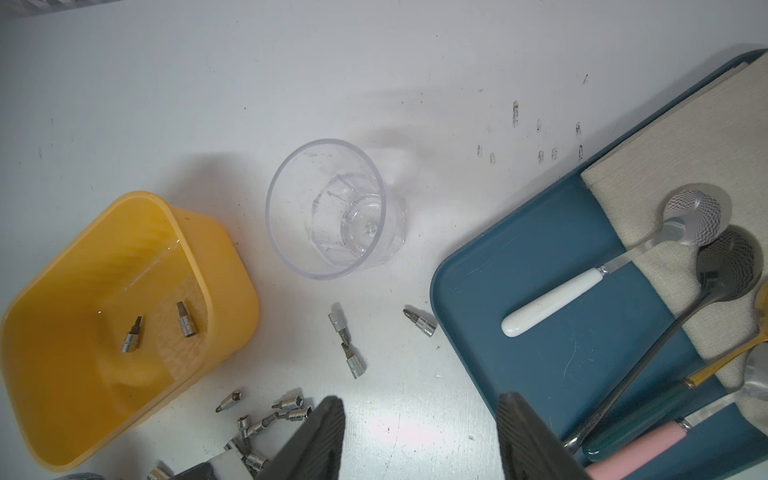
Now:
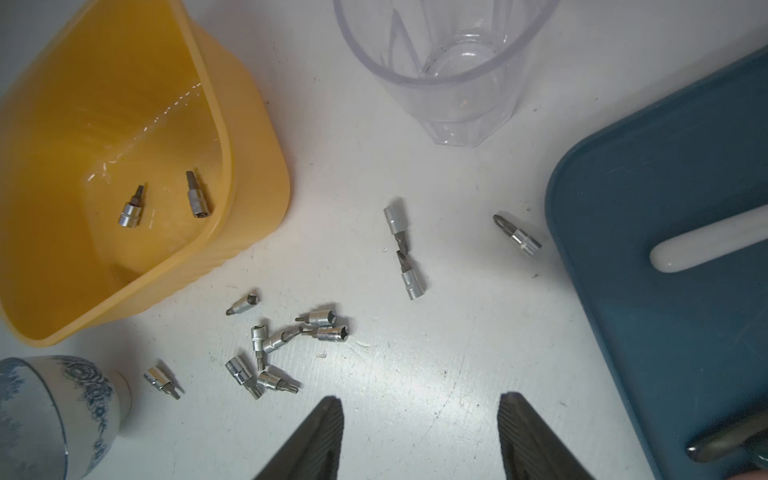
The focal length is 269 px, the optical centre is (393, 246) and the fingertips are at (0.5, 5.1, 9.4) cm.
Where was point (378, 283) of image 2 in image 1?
[331, 368]
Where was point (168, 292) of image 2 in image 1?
[166, 402]
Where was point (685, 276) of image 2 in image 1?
[525, 337]
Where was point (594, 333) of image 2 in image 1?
[477, 383]
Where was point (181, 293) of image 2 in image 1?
[177, 399]
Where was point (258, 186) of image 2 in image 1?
[233, 307]
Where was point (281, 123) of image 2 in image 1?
[248, 257]
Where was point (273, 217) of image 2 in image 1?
[248, 328]
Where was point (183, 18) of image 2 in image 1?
[168, 211]
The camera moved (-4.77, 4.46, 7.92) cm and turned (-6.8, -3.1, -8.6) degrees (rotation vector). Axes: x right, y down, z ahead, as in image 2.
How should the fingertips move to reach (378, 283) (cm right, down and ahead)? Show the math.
Match in image 1: (331, 368)
Lens distortion: small
Corrected for the turn = (331, 368) rotated by (6.8, 3.1, 8.6) degrees = (334, 321)
Parallax in x = 334 - 378 = -44 px
Pixels from centre = 334 - 393 = -59 px
Depth = (focal length * move right - pixels from centre * move ahead) / parallax = (269 * (-4.77) - (-59) * 7.92) / (-44) = (-1283.13 - (-467.28)) / (-44) = -815.85 / (-44) = 18.5 cm
Right of the camera = (x - centre x) * depth / focal length = (378 - 393) * 18.5 / 269 = -1.0 cm
Down from the camera = (y - centre y) * depth / focal length = (283 - 246) * 18.5 / 269 = 2.5 cm
Offset = (right, down, depth) - fingertips = (-1.0, 2.5, 18.5) - (0.5, 5.1, 9.4) = (-1.5, -2.6, 9.1) cm
If I closed now, would that point be between the fingertips? no
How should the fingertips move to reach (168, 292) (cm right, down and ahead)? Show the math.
Match in image 1: (166, 402)
Lens distortion: small, but non-square pixels can throw off triangulation
Depth ~ 22.1 cm
Right of the camera ~ -18.6 cm
Down from the camera ~ 3.5 cm
Offset = (right, down, depth) - fingertips = (-18.6, 3.5, 22.1) - (0.5, 5.1, 9.4) = (-19.1, -1.6, 12.7) cm
If I closed now, would that point be between the fingertips? no
